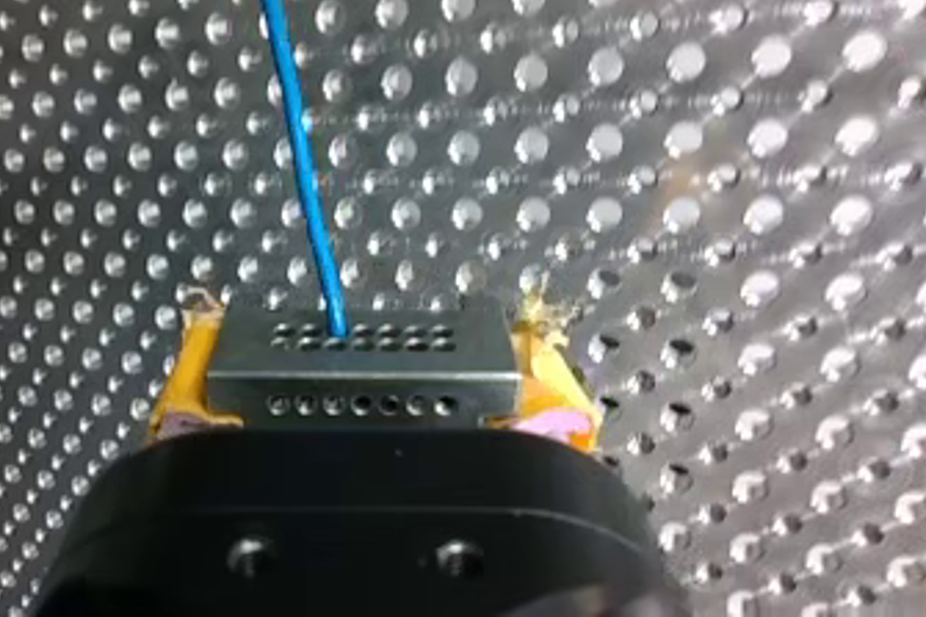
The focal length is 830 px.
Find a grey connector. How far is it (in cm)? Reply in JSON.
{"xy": [355, 383], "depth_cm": 10.8}
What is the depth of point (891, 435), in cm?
22.1
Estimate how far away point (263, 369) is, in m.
0.109
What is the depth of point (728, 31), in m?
0.207
